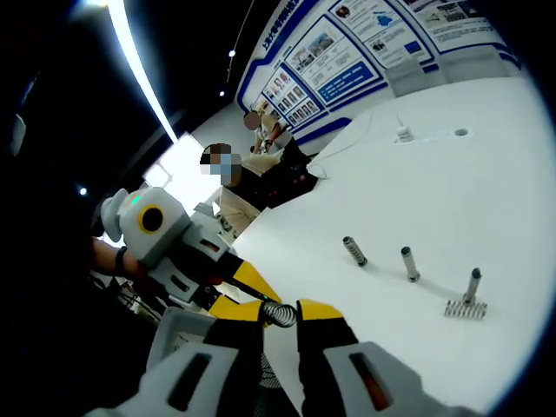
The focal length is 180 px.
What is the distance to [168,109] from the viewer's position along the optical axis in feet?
9.42

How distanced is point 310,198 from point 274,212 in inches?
6.81

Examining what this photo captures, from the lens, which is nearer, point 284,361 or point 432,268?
point 432,268

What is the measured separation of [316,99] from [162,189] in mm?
3037

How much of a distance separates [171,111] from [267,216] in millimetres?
3983

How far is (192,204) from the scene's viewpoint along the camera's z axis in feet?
13.44

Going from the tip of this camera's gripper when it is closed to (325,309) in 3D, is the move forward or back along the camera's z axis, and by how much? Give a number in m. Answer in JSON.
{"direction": "back", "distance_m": 0.042}

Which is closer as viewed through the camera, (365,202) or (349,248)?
(349,248)

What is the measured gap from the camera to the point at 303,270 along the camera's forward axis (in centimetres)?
33.4

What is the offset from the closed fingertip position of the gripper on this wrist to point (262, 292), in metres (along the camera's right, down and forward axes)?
(-0.019, 0.001, 0.013)

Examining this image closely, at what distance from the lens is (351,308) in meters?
0.21

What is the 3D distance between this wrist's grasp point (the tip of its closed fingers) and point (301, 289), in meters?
0.19

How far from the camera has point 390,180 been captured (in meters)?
0.34

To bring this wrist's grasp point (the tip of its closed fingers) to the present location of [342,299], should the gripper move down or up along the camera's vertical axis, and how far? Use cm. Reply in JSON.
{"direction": "down", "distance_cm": 5.7}

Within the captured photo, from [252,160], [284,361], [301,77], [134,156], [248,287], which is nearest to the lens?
[248,287]

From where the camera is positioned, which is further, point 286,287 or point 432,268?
point 286,287

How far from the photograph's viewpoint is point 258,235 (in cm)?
62.3

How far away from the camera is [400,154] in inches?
14.69

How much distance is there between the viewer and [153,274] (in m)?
0.14

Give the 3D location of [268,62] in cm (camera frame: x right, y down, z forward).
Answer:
(-22.5, -263.5, 231.9)

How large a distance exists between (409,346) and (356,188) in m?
0.36

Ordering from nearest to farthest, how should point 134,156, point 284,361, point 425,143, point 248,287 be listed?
point 248,287 < point 284,361 < point 425,143 < point 134,156

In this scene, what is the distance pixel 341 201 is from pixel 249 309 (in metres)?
0.38

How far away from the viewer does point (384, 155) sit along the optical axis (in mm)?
424

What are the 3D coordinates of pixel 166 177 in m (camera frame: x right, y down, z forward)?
(-2.813, -0.925, 3.785)

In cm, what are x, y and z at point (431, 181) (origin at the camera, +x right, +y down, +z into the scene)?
(27.2, -6.2, 24.5)

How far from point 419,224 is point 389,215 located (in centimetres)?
6.4
